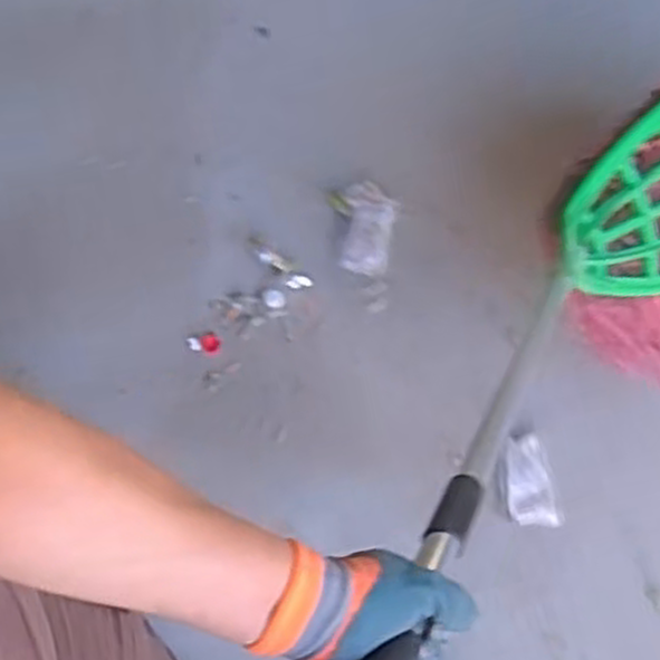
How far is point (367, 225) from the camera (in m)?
1.654
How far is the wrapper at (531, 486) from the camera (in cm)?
146.2
